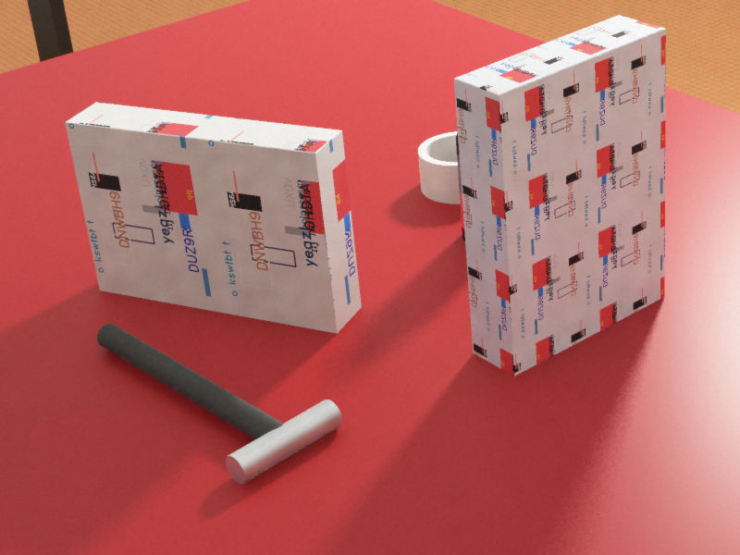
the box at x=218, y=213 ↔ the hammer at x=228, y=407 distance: 0.22 meters.
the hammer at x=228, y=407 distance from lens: 1.33 meters.
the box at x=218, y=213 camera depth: 1.46 meters.
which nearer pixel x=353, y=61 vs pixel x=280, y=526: Pixel x=280, y=526.
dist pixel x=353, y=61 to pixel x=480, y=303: 0.83 meters.
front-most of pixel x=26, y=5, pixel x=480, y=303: Pixel x=480, y=303.
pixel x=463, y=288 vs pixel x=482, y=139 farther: Pixel x=463, y=288.
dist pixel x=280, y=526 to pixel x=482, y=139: 0.37 meters.
